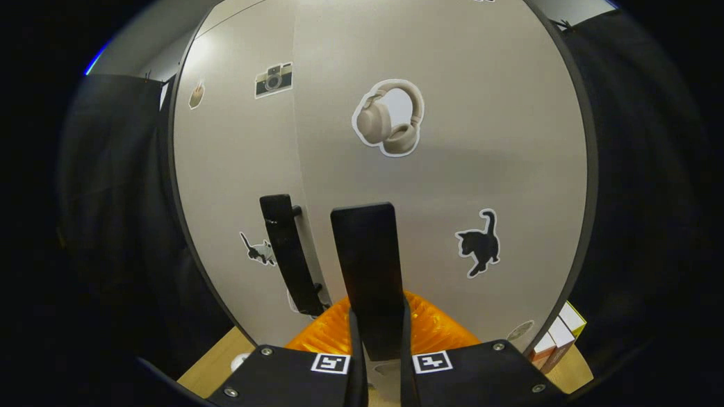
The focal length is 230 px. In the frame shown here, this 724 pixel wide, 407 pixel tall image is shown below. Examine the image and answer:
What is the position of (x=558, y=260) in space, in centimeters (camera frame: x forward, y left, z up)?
(14.5, -18.8, -6.7)

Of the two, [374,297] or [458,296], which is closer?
[374,297]

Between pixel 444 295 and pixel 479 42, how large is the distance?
0.225m

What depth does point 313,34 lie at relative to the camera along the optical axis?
107 mm

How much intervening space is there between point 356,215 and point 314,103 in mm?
84

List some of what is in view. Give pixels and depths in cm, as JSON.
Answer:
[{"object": "headphone sticker", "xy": [389, 119], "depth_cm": 12.1}, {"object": "cat sticker", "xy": [479, 244], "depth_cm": 14.7}]

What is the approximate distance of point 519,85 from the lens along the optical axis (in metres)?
0.105

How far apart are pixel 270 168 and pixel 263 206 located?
4.4cm

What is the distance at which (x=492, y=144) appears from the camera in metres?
0.123

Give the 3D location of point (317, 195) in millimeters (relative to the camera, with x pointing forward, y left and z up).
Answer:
(139, 28, 6)

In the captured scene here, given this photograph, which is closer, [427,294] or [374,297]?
[374,297]

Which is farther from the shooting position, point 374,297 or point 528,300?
point 528,300

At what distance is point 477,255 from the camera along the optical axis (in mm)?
150

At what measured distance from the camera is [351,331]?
92mm

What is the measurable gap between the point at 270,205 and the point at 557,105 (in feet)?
0.786

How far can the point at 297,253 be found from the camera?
0.165 meters

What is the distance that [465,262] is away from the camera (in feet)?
0.498

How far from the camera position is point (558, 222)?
0.442 feet
